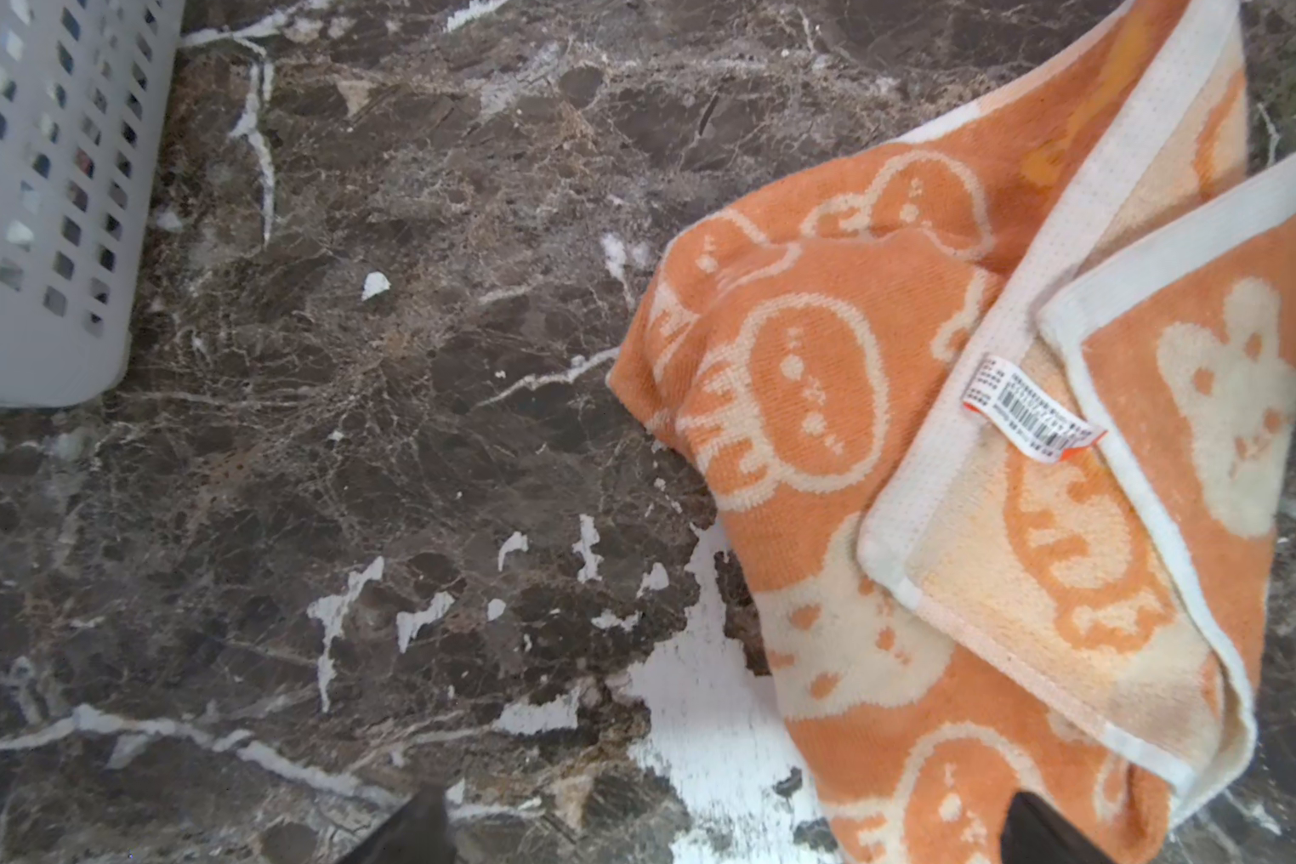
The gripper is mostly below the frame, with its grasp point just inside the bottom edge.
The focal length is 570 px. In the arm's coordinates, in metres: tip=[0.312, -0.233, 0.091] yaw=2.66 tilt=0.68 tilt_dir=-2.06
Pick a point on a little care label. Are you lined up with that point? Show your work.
Little care label: at (1033, 419)
Going straight down, the gripper lands at: (711, 738)
Offset right in the picture ≈ 0.089 m
Offset up in the picture ≈ 0.084 m
Picture right, in the arm's axes = (cos(yaw), sin(yaw)) = (cos(2.66), sin(2.66)) = (-0.886, 0.463)
Picture up, in the arm's axes = (-sin(yaw), cos(yaw)) = (-0.463, -0.886)
Move = offset right × picture right + offset up × picture up = 0.089 × (-0.886, 0.463) + 0.084 × (-0.463, -0.886) = (-0.118, -0.033) m
Goal = tip + move = (0.312, -0.233) + (-0.118, -0.033) = (0.194, -0.266) m
Distance to move = √((-0.118)² + (-0.033)²) = 0.123 m
Lined up (within 0.02 m)? 0.123 ≥ 0.02, so no
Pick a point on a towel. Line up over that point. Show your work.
Towel: at (965, 355)
Going straight down, the gripper lands at: (711, 738)
Offset right in the picture ≈ 0.071 m
Offset up in the picture ≈ 0.100 m
Picture right, in the arm's axes = (cos(yaw), sin(yaw)) = (cos(2.66), sin(2.66)) = (-0.886, 0.463)
Picture up, in the arm's axes = (-sin(yaw), cos(yaw)) = (-0.463, -0.886)
Move = offset right × picture right + offset up × picture up = 0.071 × (-0.886, 0.463) + 0.100 × (-0.463, -0.886) = (-0.109, -0.056) m
Goal = tip + move = (0.312, -0.233) + (-0.109, -0.056) = (0.203, -0.289) m
Distance to move = √((-0.109)² + (-0.056)²) = 0.123 m
Lined up before the move (within 0.02 m)? 0.123 ≥ 0.02, so no
